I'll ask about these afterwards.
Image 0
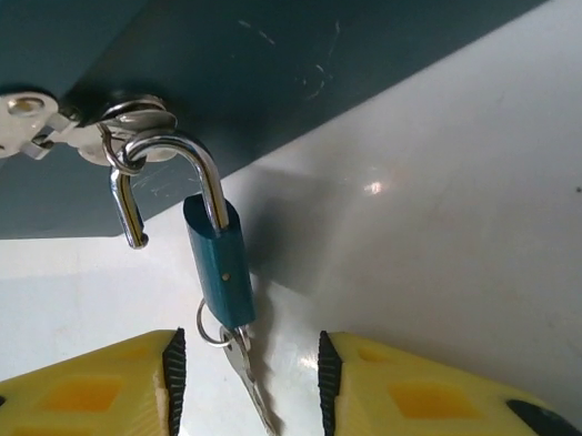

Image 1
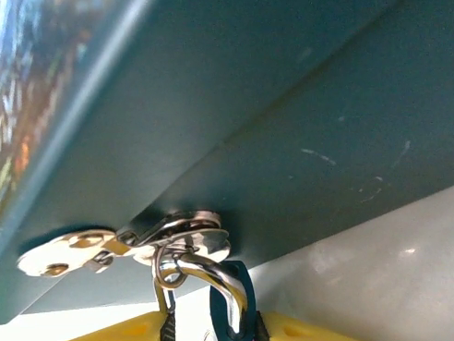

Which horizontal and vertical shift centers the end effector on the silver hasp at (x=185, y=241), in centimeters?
Left 0.7 centimetres, then up 3.1 centimetres.
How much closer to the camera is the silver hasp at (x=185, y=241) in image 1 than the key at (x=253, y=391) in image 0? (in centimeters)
3.3 centimetres.
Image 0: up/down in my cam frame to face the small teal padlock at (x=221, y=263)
Up.
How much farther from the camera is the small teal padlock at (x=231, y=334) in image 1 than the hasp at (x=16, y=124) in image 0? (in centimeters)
2.6 centimetres.
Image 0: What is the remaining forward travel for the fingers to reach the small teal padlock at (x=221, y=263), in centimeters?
Roughly 0.8 centimetres.
